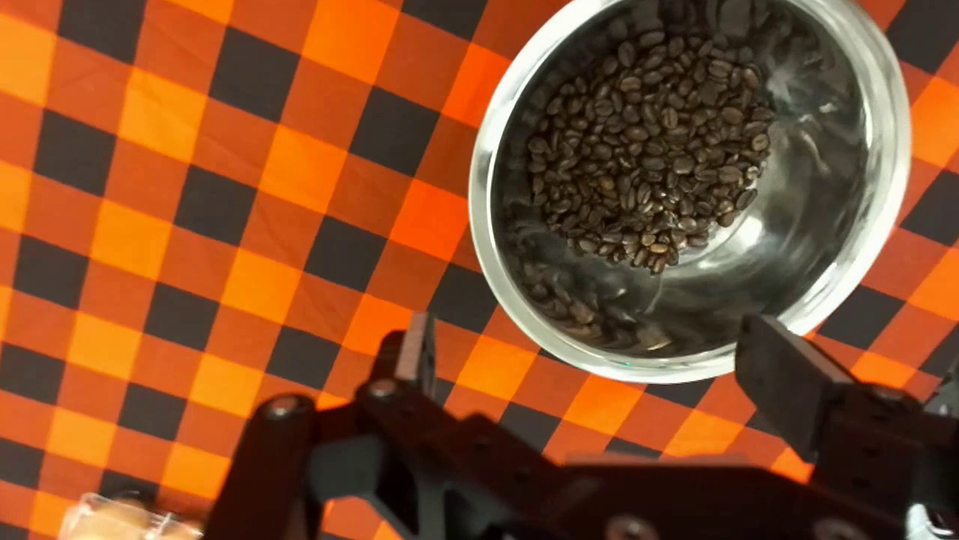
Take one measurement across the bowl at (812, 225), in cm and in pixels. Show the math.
Physical span ≈ 20.0 cm
Edges: (469, 192), (903, 192)
Span in pixels = 903 - 469 = 434 px
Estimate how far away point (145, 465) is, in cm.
39.2
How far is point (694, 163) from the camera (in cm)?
29.1
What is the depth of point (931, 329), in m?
0.36
